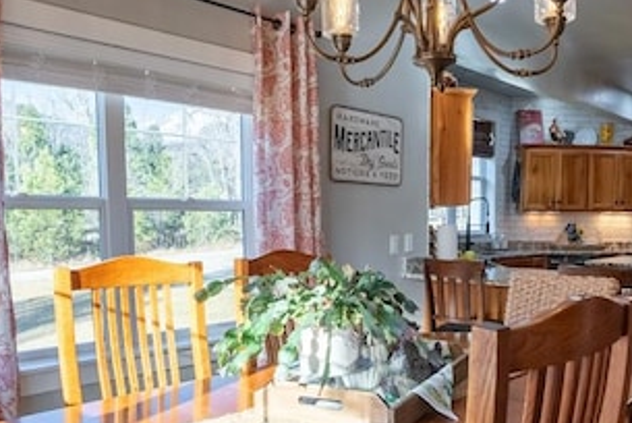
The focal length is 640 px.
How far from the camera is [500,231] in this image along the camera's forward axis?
6954 millimetres

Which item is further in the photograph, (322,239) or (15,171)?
(322,239)

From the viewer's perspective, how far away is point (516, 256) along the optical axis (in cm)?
617

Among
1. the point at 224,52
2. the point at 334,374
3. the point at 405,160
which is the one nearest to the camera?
the point at 334,374

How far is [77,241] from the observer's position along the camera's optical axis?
9.22 feet

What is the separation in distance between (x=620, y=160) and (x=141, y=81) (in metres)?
5.59

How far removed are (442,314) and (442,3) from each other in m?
1.41

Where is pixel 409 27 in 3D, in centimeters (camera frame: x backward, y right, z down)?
(-194, 28, -53)

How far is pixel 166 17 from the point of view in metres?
3.01

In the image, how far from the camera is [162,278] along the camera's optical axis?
6.57 ft

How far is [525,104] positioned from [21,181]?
5509 mm

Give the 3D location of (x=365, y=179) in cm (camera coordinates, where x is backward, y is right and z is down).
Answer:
(-383, 31, -18)

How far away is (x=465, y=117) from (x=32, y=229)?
2.93m

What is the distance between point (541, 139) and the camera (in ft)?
22.2

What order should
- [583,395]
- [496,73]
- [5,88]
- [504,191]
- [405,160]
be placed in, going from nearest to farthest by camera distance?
1. [583,395]
2. [5,88]
3. [405,160]
4. [496,73]
5. [504,191]

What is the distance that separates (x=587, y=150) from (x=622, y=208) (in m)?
0.77

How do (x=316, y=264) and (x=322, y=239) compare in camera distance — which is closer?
(x=316, y=264)

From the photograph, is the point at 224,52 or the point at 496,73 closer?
the point at 224,52

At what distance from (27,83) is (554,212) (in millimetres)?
5598

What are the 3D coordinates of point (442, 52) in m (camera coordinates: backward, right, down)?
(-1.90, 0.38, -0.46)

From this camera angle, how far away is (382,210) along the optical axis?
13.0 ft

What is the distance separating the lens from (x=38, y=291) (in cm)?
268

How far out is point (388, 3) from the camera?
160 inches
